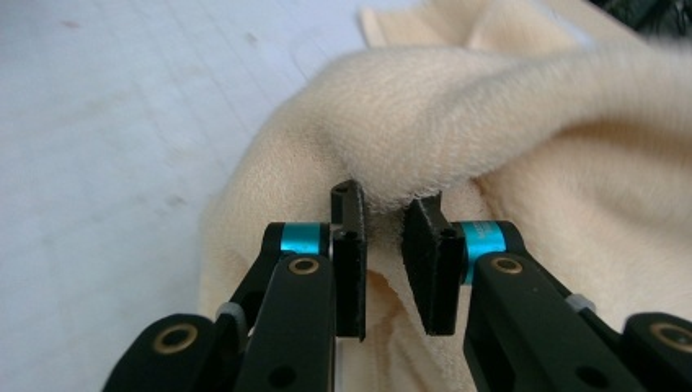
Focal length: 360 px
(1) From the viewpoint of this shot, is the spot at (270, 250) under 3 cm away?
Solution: No.
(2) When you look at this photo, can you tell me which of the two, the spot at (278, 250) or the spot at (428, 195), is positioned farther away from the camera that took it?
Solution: The spot at (428, 195).
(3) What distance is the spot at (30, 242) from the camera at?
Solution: 18.1 cm.
